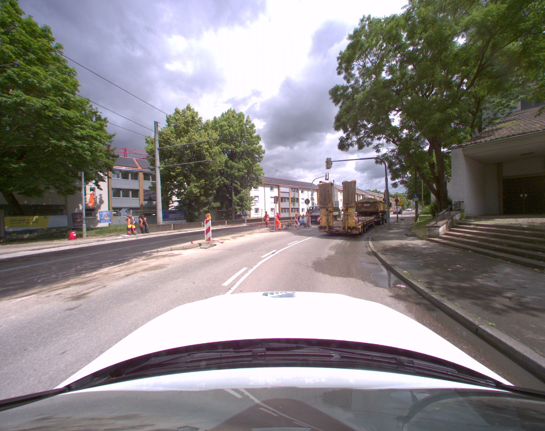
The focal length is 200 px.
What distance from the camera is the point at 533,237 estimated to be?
600 cm

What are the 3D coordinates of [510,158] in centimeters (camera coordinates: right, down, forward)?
(1520, -355, 1323)

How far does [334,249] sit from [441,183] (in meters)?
14.3

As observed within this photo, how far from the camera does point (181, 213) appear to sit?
25460 millimetres

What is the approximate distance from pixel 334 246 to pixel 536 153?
14.0 meters

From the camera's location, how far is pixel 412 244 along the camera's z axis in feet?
27.7

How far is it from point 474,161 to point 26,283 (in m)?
20.8

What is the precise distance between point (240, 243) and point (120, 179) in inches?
1066

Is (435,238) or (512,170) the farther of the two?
(512,170)

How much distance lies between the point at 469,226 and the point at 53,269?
15231 millimetres

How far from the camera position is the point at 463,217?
1117 cm

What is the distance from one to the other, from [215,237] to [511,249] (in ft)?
42.9

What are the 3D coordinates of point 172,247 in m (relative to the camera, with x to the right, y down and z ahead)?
(-4.51, 1.43, 8.86)

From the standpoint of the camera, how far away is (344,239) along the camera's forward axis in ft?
38.0

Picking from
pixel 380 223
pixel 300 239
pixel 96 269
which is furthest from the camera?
pixel 380 223

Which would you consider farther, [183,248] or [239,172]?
[239,172]

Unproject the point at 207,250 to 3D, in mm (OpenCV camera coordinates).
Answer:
(-2891, 1523, 8592)

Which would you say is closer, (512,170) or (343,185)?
(343,185)

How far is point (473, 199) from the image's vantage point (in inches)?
501

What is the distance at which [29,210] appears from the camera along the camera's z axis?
74.0ft

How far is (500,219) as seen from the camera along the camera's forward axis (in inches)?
391

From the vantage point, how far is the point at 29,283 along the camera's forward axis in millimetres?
4708

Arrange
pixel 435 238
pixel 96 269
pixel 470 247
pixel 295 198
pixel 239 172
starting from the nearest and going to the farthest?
pixel 96 269
pixel 470 247
pixel 435 238
pixel 239 172
pixel 295 198
